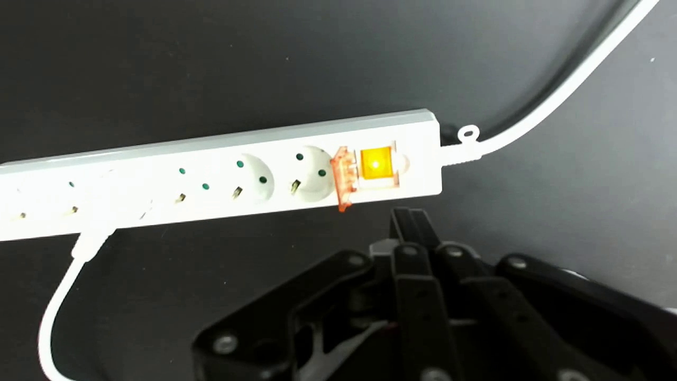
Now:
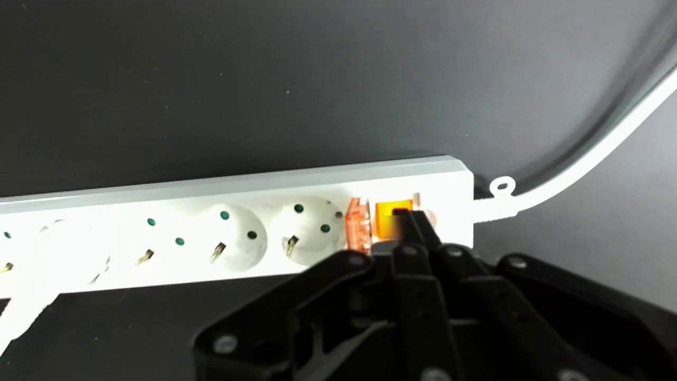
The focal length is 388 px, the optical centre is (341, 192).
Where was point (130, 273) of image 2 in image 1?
[170, 210]
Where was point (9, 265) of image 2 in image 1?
[75, 208]
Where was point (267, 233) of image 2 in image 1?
[274, 178]
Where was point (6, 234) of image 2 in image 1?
[70, 183]
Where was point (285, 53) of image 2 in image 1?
[282, 25]
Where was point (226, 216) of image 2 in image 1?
[241, 164]
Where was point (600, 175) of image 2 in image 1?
[557, 121]
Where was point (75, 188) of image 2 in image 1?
[118, 144]
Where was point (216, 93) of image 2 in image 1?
[226, 62]
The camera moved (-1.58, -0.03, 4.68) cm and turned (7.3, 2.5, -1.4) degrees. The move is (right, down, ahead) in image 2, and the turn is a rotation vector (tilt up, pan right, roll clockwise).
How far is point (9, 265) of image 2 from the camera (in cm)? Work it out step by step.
In image 1: (75, 208)
Lens distortion: small
Corrected for the turn = (75, 208) rotated by (-7.3, -2.5, 1.4) degrees = (45, 252)
Parallax in x = 45 - 9 = 36 px
Pixels from centre = 45 - 341 = -296 px
Depth = (focal length * move right - pixels from centre * move ahead) / parallax = (388 * (-1.58) - (-296) * 4.68) / 36 = (-613.04 - (-1385.28)) / 36 = 772.24 / 36 = 21.5 cm
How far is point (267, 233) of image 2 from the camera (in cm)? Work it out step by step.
In image 1: (274, 178)
Lens distortion: small
Corrected for the turn = (274, 178) rotated by (-7.3, -2.5, 1.4) degrees = (256, 226)
Parallax in x = 256 - 267 = -11 px
Pixels from centre = 256 - 341 = -85 px
Depth = (focal length * move right - pixels from centre * move ahead) / parallax = (388 * (-1.58) - (-85) * 4.68) / (-11) = (-613.04 - (-397.8)) / (-11) = -215.24 / (-11) = 19.6 cm
